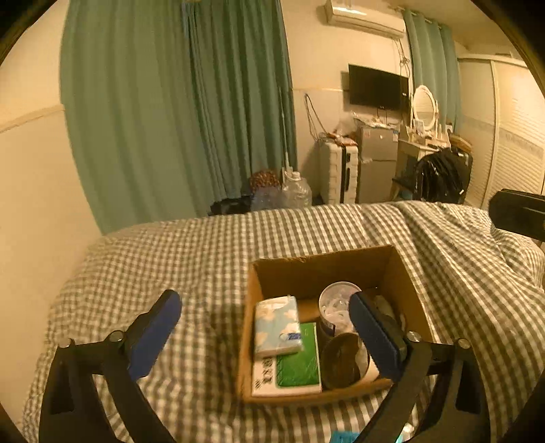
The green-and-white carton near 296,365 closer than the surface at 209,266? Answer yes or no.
Yes.

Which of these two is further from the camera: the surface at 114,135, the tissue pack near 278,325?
surface at 114,135

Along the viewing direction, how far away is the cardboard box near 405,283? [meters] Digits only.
0.234

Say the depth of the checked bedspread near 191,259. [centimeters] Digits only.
46.7

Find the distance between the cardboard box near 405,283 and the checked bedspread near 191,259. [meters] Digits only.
0.432

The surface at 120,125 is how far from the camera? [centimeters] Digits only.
70.9

